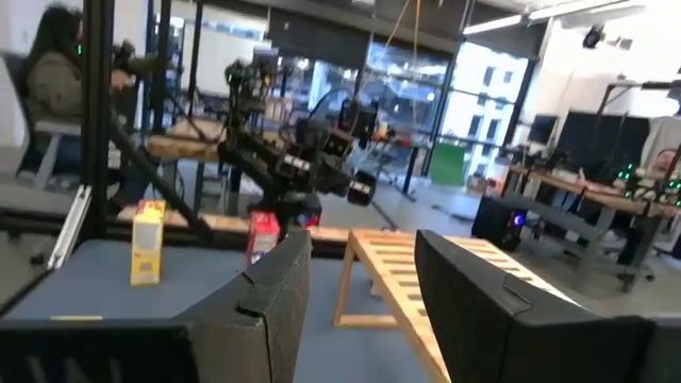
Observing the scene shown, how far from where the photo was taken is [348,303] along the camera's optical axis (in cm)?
55.9

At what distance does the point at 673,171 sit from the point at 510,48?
2283 mm

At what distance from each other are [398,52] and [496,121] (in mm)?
1608

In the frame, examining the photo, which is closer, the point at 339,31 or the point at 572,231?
the point at 572,231

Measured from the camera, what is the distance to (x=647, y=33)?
12.325 feet

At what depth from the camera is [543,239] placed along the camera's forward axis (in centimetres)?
371.8

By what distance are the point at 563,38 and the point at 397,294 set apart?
5.060m

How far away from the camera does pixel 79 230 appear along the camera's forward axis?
0.547 meters

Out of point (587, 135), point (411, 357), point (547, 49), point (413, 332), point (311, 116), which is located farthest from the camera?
point (547, 49)

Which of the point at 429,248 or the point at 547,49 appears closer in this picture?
the point at 429,248

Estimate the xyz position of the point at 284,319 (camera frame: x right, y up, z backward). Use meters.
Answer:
(-0.012, -0.028, -0.074)

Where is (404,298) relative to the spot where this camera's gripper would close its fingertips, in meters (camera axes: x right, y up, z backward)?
(0.055, -0.091, -0.233)

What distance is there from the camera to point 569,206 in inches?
134.40

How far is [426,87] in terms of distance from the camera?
444.0cm

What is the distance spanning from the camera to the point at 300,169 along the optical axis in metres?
0.580

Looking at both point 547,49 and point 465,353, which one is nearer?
point 465,353

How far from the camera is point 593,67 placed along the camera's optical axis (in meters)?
4.054

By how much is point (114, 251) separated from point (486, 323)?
591mm

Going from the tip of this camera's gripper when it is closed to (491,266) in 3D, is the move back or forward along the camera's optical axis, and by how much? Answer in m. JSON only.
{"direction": "back", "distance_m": 0.032}

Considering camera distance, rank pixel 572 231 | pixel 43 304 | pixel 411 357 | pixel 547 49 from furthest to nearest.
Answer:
pixel 547 49
pixel 572 231
pixel 411 357
pixel 43 304

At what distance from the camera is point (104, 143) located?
0.627m

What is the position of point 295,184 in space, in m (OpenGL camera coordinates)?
(-0.073, 0.006, -0.592)

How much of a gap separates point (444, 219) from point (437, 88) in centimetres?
180.6

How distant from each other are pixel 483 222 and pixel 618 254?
1207 millimetres

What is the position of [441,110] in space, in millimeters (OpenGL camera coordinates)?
(1351, 1026, -4539)

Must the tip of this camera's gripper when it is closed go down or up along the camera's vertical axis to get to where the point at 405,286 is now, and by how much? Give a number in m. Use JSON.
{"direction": "down", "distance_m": 0.085}

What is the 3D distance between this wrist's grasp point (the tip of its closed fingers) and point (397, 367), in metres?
0.423
